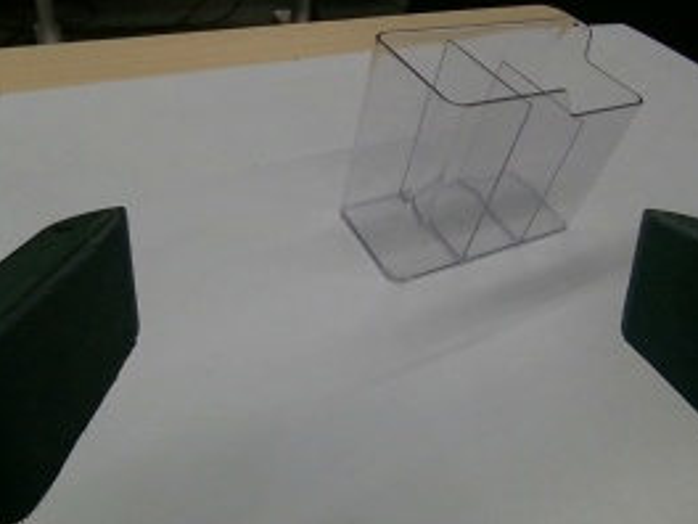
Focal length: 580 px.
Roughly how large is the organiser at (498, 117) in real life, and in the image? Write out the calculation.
Actual size ≈ 13.6 cm
Edge pixels: (351, 159), (620, 139)
Size in the image = √((620 - 351)² + (159 - 139)²) = 270 px
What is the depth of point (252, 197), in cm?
31.1
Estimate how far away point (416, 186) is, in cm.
24.9
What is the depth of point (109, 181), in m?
0.30
